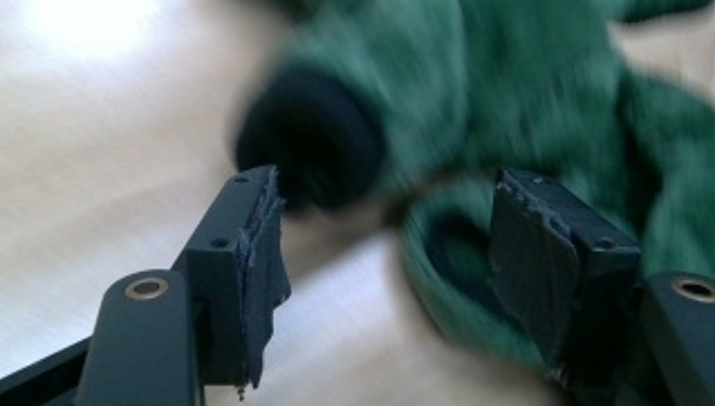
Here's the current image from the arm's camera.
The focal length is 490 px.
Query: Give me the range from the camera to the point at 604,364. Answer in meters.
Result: 0.076 meters.
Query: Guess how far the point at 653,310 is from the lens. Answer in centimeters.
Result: The point at 653,310 sits about 6.4 centimeters away.
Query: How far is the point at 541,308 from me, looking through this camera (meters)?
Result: I'd estimate 0.081 meters.
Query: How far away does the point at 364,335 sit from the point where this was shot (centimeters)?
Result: The depth is 12.2 centimeters.
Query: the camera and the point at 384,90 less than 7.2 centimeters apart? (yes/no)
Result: No.
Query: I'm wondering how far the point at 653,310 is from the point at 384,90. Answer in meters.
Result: approx 0.079 meters
